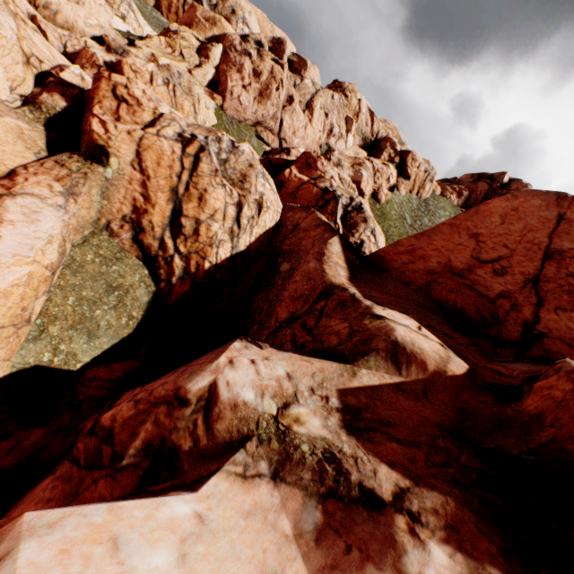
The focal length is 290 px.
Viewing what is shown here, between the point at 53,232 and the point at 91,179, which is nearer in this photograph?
the point at 53,232

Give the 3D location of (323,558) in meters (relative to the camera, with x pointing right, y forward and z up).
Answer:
(0.63, 4.96, -4.69)

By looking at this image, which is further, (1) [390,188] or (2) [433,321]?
(1) [390,188]

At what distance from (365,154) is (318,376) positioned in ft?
152

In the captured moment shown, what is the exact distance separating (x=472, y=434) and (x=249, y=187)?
15.4 m

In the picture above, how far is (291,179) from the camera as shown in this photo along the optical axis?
2389cm

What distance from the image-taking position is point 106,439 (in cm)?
671

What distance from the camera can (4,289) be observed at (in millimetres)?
8844

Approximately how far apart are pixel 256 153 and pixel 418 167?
3427cm

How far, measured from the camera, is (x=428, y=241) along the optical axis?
20.0 m

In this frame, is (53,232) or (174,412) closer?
(174,412)

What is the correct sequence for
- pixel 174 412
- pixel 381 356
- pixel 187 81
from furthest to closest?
pixel 187 81
pixel 381 356
pixel 174 412

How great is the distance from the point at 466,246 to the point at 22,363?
23.2m

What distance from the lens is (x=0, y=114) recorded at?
480 inches

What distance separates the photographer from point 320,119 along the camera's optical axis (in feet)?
107

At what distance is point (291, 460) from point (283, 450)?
0.86 ft

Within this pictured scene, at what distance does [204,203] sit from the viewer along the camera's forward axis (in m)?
15.3

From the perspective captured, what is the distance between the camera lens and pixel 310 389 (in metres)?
8.02

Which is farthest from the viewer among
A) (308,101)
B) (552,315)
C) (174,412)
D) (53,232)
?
(308,101)

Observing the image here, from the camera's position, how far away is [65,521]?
366 centimetres

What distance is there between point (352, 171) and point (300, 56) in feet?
45.5

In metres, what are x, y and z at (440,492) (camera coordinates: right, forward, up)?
(3.31, 6.18, -4.43)

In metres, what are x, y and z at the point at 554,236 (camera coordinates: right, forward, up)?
(15.44, 16.55, 2.92)
